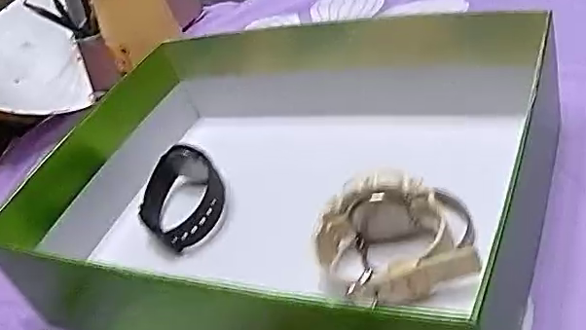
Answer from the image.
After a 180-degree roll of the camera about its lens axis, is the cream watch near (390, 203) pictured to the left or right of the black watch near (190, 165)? left
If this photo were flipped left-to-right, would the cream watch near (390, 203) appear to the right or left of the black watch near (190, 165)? left
